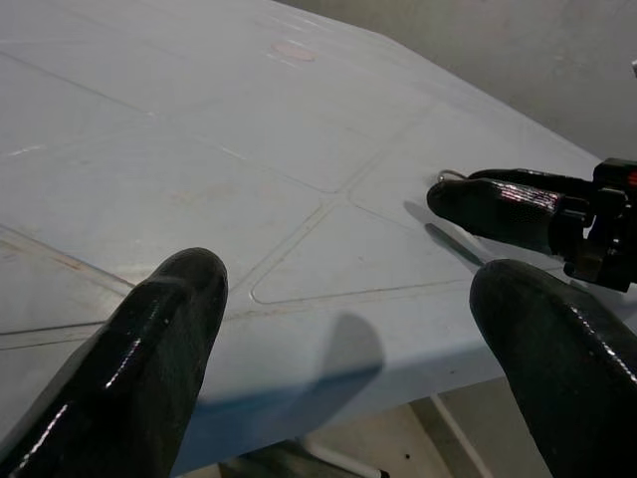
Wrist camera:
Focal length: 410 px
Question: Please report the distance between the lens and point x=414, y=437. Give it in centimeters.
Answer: 92.0 cm

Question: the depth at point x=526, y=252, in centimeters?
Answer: 23.2 cm

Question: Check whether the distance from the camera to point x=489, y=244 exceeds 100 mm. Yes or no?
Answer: yes

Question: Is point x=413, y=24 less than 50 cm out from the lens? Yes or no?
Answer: no

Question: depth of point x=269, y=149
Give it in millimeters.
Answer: 233 mm

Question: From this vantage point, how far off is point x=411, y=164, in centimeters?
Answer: 28.8 cm

